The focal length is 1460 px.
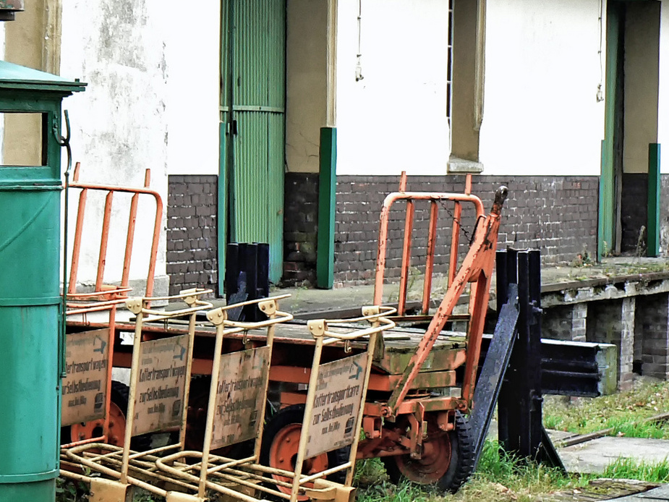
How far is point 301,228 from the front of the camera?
520 inches

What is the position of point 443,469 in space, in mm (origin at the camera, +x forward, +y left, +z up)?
(7776, -579, -1161)

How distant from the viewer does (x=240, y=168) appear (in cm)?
1248

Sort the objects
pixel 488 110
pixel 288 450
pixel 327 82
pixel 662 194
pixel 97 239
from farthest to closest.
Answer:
pixel 662 194 → pixel 488 110 → pixel 327 82 → pixel 97 239 → pixel 288 450

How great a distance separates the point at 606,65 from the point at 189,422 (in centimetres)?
1163

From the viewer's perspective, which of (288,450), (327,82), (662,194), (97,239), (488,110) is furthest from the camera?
(662,194)

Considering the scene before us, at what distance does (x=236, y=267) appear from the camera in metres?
8.79

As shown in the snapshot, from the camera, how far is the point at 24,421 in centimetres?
621

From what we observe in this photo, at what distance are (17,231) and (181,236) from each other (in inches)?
204

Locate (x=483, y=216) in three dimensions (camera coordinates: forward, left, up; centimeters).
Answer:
(769, -78, 18)

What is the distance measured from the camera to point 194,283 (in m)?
11.7

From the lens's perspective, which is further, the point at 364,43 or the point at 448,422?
the point at 364,43

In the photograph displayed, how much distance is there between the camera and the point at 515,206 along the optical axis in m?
16.1

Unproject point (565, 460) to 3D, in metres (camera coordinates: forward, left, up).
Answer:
(9.86, -1.55, -1.40)

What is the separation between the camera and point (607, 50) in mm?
18430

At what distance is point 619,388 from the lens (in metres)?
15.6

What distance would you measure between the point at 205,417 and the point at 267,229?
201 inches

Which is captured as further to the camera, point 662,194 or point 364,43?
point 662,194

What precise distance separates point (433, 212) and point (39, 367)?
2.60 meters

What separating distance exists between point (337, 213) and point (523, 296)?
4.85 m

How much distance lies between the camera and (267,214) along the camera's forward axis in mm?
12952

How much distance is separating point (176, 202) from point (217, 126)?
82 cm

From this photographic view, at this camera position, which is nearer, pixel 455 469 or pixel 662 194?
pixel 455 469
